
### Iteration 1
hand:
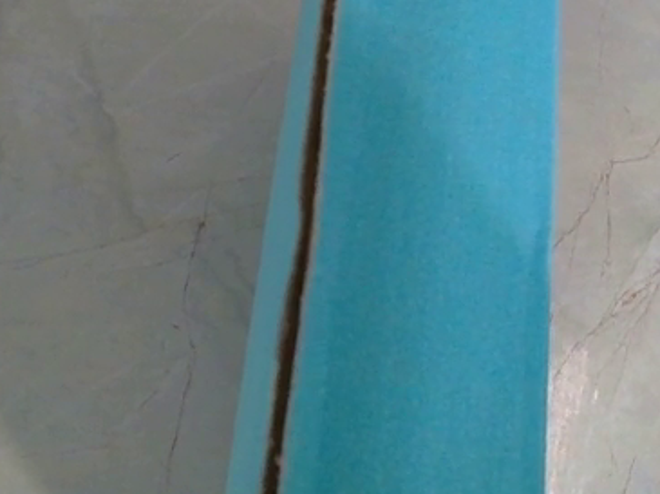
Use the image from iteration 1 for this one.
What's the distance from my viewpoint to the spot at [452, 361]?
66 millimeters.

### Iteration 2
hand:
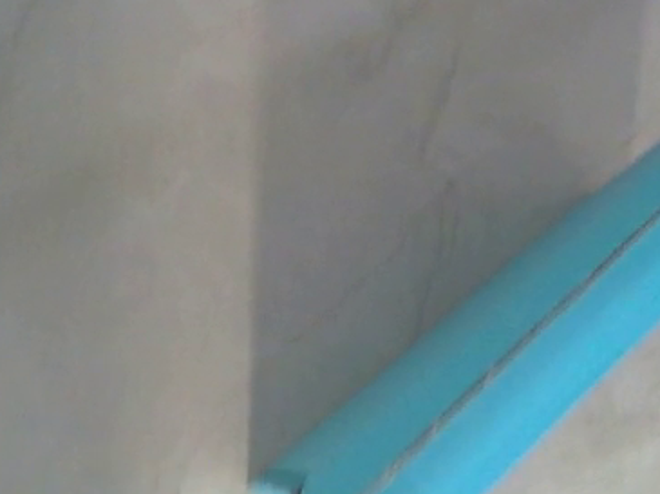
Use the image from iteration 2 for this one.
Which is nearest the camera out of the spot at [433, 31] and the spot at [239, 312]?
The spot at [239, 312].
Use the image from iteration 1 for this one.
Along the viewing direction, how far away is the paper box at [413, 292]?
67 millimeters.

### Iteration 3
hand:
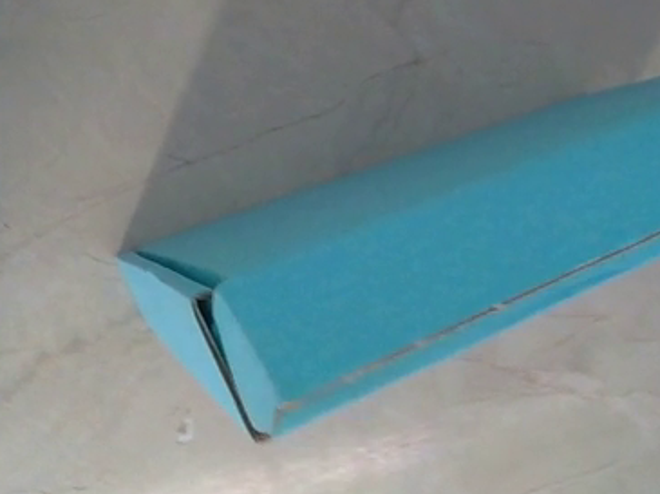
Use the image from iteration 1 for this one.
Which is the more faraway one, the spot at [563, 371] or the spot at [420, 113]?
The spot at [563, 371].
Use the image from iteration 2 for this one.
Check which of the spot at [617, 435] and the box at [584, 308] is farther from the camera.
The spot at [617, 435].

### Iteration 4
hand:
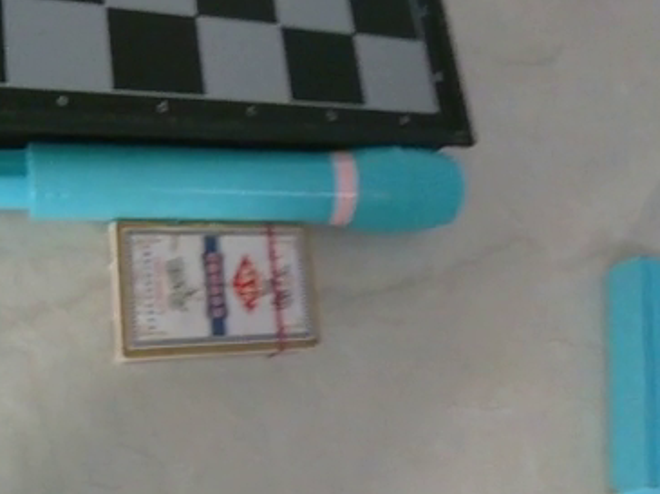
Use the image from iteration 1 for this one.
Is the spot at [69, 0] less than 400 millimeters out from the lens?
Yes.
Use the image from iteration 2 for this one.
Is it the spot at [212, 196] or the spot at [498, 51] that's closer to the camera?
The spot at [212, 196].
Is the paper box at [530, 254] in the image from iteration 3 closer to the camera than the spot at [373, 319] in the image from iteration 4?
Yes.
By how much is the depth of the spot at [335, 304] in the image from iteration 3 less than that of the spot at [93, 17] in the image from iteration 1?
107 millimeters.
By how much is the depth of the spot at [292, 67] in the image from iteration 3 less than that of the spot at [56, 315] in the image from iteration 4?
43 millimeters.
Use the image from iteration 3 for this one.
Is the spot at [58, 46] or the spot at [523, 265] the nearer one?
The spot at [523, 265].
